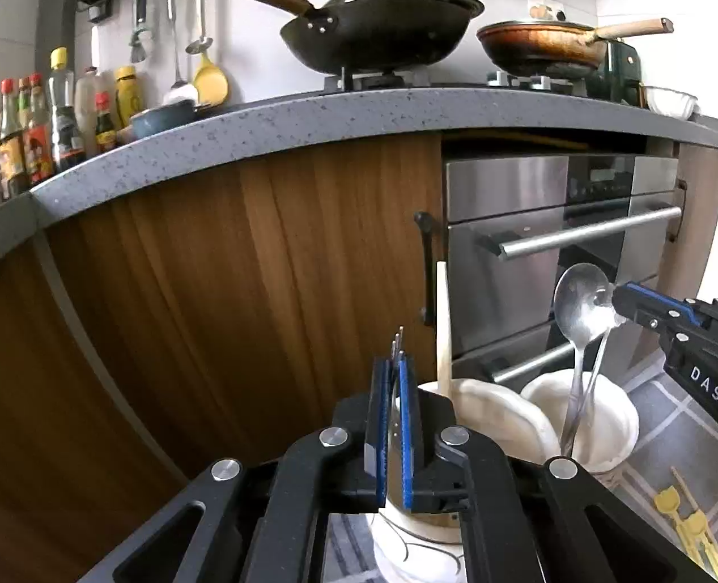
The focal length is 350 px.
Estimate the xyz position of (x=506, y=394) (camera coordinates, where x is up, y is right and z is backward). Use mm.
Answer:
(-48, 68, -147)

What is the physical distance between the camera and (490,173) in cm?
38.3

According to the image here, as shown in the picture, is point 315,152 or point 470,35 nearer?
point 315,152

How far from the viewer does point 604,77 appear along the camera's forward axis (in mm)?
745

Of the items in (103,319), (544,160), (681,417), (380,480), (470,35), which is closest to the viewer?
(380,480)

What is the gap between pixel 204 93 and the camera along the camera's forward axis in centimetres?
67.3

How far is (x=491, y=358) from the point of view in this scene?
1.725 feet

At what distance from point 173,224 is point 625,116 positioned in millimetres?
613

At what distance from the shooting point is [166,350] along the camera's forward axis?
1.234ft

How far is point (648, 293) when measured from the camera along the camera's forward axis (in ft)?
0.511

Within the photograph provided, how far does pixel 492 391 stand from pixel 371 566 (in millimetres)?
179

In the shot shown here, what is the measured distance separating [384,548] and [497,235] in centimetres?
39.4

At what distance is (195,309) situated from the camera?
36.5cm

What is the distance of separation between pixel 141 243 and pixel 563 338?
26.32 inches

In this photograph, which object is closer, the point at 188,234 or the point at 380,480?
the point at 380,480

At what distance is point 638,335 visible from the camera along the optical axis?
68.3cm

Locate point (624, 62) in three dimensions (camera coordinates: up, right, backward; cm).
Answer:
(73.6, 81.9, -68.1)

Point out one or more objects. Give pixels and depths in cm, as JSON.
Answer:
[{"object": "grey counter", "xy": [339, 118], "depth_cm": 28.8}, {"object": "metal spoon", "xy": [583, 299], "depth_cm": 18.8}, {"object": "pale wooden chopstick", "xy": [442, 328], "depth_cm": 15.3}]
